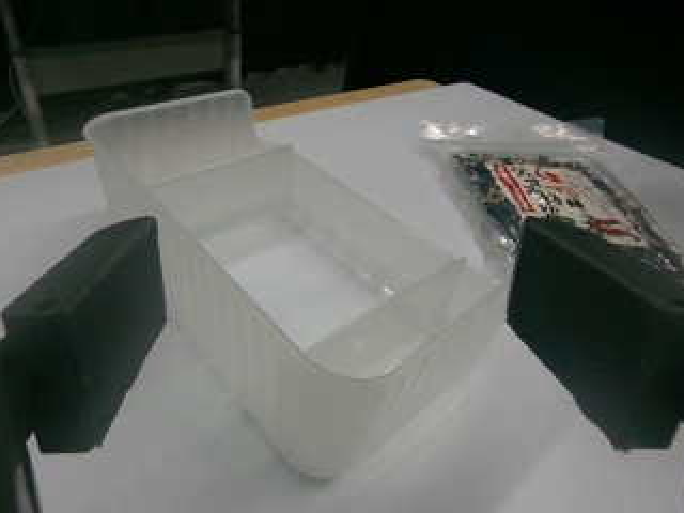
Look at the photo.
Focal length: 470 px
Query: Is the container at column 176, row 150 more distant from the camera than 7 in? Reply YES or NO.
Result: YES
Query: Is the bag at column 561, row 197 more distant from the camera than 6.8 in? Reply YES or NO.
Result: YES
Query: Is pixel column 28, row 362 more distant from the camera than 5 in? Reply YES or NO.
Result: NO
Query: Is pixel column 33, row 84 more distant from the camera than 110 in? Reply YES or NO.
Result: NO
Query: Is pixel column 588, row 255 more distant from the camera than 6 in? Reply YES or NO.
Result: NO
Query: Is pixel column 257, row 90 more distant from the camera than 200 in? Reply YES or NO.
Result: NO
